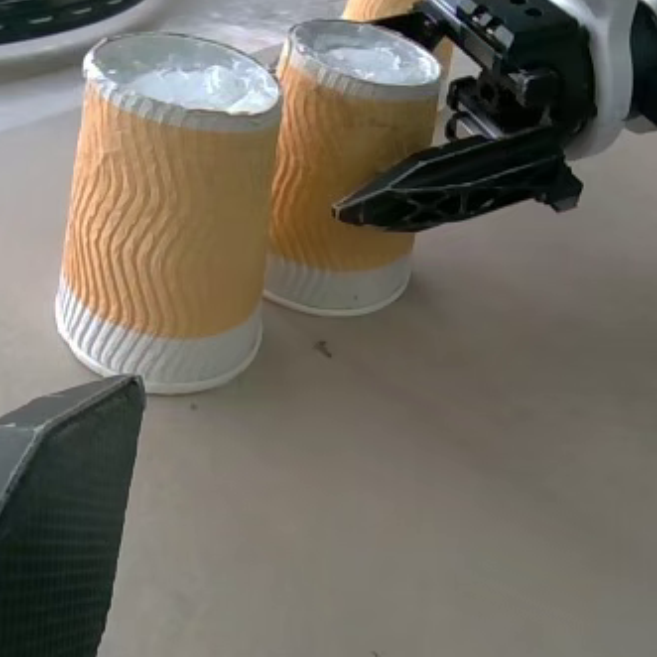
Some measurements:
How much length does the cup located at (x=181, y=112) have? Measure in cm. 10.3
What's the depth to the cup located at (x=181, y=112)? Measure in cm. 19.5
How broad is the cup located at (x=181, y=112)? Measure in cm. 5.7
